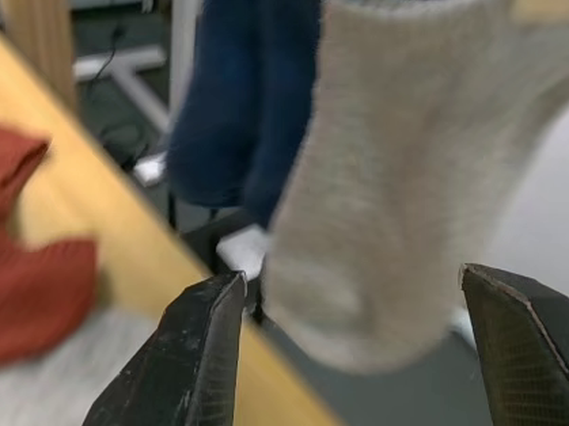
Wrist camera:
The spot at x=112, y=276 appears at a camera distance of 26.6 cm.
Between the spot at x=48, y=163 and the spot at x=7, y=254, the one that lies farther from the camera is the spot at x=48, y=163.
Relative to the camera, the spot at x=11, y=316 sits at a depth of 23.5 cm.
From the viewpoint of this photo, the spot at x=75, y=160 is 32.2 cm away.
Seen from the camera, the spot at x=197, y=327 lies at a depth of 7.5 cm.
Seen from the camera, the spot at x=223, y=305 lies at a depth of 8.4 cm.
